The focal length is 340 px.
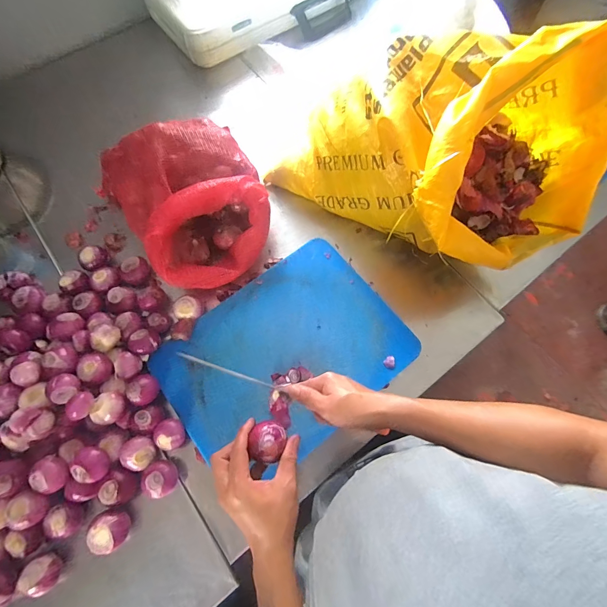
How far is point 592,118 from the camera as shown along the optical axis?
17.58 inches

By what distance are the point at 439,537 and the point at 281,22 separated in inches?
42.23

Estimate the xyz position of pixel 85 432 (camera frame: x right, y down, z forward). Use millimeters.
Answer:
(-336, 199, 545)

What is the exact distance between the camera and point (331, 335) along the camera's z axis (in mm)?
603

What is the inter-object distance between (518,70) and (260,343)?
541 millimetres

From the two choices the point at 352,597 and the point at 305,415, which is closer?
the point at 352,597

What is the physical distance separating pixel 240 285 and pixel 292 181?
23.7cm

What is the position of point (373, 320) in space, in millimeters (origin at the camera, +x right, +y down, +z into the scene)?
(127, 30, 602)

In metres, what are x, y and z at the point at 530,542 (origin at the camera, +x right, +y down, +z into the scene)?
(0.135, 0.141, 0.198)

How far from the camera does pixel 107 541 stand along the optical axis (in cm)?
49.2

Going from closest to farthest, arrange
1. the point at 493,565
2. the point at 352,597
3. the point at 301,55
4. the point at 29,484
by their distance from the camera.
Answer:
1. the point at 493,565
2. the point at 352,597
3. the point at 29,484
4. the point at 301,55

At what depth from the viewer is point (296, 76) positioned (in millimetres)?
804

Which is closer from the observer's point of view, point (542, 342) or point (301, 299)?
point (301, 299)

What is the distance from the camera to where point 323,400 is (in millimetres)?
458

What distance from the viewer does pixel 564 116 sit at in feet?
1.504

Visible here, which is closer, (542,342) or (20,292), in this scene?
(20,292)

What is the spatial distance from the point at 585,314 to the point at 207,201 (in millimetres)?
1645

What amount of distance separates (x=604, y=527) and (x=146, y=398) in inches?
21.89

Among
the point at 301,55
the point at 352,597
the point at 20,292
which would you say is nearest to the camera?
the point at 352,597

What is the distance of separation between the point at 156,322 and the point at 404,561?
51.3cm

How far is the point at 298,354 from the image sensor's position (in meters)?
0.593

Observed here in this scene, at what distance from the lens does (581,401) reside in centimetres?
125.8

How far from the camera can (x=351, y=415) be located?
1.466 feet
